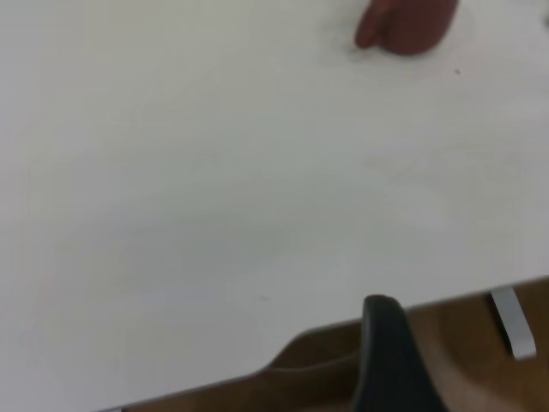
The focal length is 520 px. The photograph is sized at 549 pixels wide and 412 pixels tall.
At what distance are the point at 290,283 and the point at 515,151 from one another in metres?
0.286

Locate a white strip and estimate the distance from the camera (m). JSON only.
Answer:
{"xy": [511, 323], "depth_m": 1.262}

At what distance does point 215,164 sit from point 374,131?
6.80 inches

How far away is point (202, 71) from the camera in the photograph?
57.6cm

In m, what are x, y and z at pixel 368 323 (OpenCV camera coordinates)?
(0.018, 0.023, 0.111)

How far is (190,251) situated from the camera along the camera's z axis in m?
0.488

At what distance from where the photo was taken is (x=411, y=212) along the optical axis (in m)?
0.524

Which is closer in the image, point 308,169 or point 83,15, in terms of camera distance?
point 308,169

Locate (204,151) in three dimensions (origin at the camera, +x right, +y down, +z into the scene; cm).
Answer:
(-7.7, -6.2, 53.4)

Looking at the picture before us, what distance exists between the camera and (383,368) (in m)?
0.091

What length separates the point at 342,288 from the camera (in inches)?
19.08

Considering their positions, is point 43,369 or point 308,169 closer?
point 43,369

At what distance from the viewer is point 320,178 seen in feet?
1.744

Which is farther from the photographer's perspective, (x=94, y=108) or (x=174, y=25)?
(x=174, y=25)

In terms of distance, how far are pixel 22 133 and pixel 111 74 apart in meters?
0.110

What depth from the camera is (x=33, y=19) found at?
0.587m

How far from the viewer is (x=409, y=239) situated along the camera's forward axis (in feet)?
1.678

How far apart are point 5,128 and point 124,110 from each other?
0.380ft
